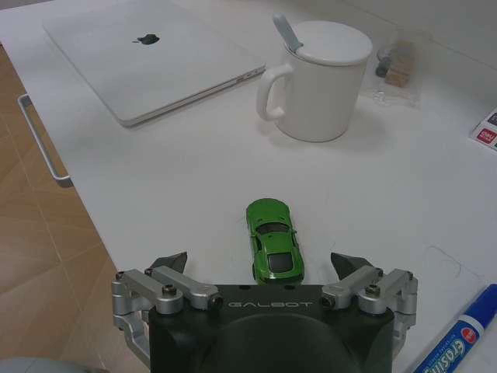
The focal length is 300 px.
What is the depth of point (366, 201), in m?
0.290
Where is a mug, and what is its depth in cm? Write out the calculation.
Position in the image: (318, 81)
Opposite edges: (301, 140), (325, 21)
Size in pixels = sqrt((325 - 301)**2 + (140 - 21)**2) = 121 px
Actual size ~ 12.5 cm
Distance = focal length * actual size / size in pixels = 300 * 12.5 / 121 = 31.0 cm
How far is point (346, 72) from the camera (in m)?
0.279
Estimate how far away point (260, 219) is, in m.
0.254
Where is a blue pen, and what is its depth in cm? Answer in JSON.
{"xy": [460, 333], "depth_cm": 20.5}
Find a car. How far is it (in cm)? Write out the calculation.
Position in the image: (273, 241)
Opposite edges: (252, 244), (297, 238)
Size in pixels = sqrt((297 - 252)**2 + (244 - 238)**2) = 45 px
Actual size ~ 3.6 cm
Distance = focal length * actual size / size in pixels = 300 * 3.6 / 45 = 24.0 cm
